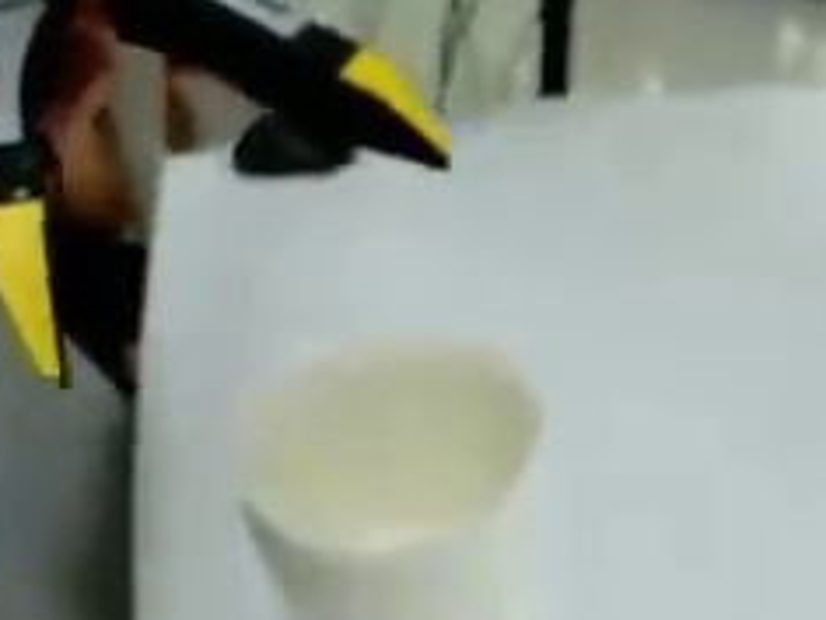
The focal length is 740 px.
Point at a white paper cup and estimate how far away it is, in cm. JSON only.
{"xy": [386, 471], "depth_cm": 18.8}
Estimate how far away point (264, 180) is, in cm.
53.2
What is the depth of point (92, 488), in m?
0.300
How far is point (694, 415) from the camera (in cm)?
34.0
